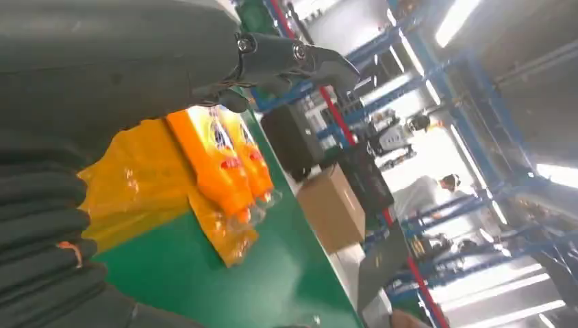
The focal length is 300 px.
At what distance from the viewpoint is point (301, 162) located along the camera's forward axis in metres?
0.970

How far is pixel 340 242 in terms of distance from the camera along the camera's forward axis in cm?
91.4

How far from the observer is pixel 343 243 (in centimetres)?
91.3

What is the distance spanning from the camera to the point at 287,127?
0.958 metres
